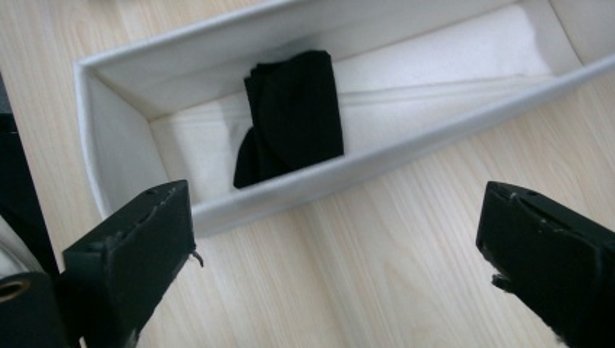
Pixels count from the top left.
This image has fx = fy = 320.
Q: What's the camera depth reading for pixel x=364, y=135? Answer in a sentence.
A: The camera is 27 centimeters from pixel x=364, y=135.
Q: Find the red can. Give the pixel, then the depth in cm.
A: I don't see any red can in this image.
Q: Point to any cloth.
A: x=290, y=115
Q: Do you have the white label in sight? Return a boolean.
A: False
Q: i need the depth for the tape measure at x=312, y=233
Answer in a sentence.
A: This image doesn't seem to have a tape measure in it.
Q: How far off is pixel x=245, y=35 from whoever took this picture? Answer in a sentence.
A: It's 20 centimeters away.
